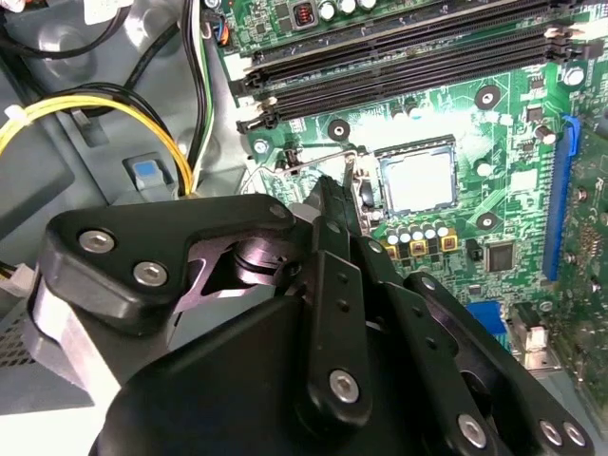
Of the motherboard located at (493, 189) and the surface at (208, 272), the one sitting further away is the motherboard located at (493, 189).
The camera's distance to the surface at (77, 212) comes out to 8 cm.
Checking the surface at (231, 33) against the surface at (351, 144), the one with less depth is the surface at (231, 33).
